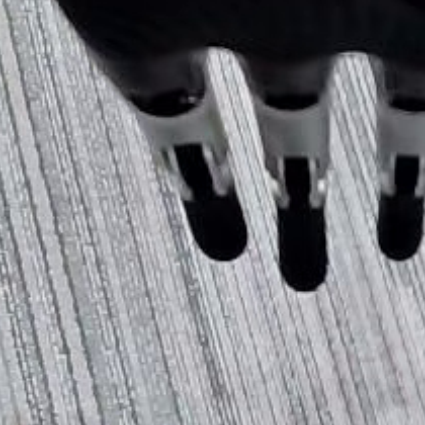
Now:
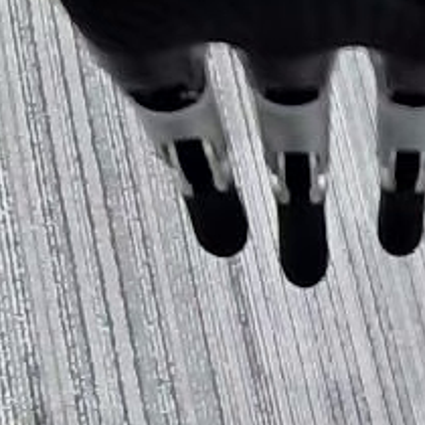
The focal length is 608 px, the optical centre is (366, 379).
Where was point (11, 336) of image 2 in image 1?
out of view
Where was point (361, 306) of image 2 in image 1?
[322, 321]
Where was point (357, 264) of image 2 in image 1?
hidden
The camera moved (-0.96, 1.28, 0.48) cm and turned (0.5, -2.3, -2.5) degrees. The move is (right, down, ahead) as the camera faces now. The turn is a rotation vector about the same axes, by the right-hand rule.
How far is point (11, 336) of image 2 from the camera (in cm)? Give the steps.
Same point in image 1: out of view, so can't triangulate
Depth: about 36.0 cm
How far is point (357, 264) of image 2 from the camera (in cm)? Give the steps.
Same point in image 1: hidden, so can't triangulate
Depth: about 44.9 cm
